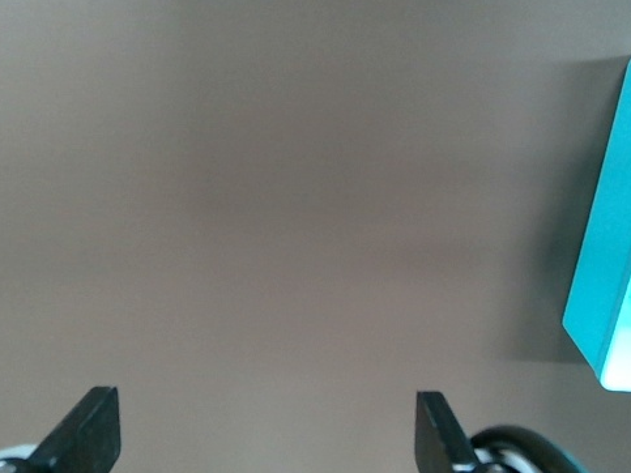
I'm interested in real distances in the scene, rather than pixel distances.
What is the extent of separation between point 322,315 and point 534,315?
0.787ft

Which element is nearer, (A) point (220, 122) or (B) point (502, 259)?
(A) point (220, 122)

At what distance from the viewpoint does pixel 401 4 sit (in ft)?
1.52

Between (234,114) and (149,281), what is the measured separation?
0.21m

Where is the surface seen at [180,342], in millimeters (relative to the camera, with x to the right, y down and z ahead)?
(-154, 121, 579)

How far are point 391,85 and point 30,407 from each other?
55.8cm

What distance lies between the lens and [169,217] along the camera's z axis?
527 mm

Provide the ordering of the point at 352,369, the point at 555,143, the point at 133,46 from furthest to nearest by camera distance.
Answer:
the point at 352,369
the point at 555,143
the point at 133,46

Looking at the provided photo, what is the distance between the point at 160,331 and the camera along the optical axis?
1.880 feet

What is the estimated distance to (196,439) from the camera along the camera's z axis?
625mm

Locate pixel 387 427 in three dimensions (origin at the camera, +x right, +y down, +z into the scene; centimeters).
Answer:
(8.7, 23.2, 62.5)

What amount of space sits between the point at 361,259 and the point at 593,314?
240 millimetres

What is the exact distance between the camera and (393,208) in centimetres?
52.9

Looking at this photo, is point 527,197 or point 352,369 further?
point 352,369

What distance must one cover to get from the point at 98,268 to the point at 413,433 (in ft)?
1.37

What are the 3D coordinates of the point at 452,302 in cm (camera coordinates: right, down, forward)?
(15.2, 7.3, 56.8)

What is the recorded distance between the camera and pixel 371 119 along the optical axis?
0.50 meters

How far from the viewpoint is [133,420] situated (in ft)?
2.02

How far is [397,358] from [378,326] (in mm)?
49

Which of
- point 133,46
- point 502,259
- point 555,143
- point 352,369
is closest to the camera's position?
point 133,46

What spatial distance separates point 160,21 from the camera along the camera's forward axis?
18.19 inches

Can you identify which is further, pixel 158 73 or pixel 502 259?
pixel 502 259

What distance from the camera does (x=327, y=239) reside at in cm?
54.0
